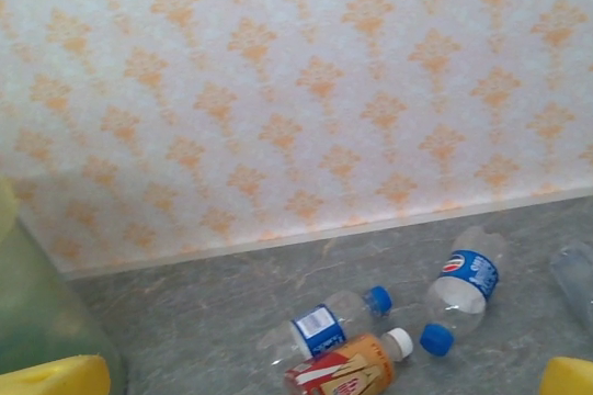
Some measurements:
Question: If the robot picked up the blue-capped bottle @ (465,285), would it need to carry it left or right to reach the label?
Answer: left

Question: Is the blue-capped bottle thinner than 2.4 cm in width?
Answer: no

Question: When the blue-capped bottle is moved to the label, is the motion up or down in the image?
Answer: down

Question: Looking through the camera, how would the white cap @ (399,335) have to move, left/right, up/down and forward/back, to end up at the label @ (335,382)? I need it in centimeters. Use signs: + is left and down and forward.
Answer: (6.7, 2.7, -5.7)

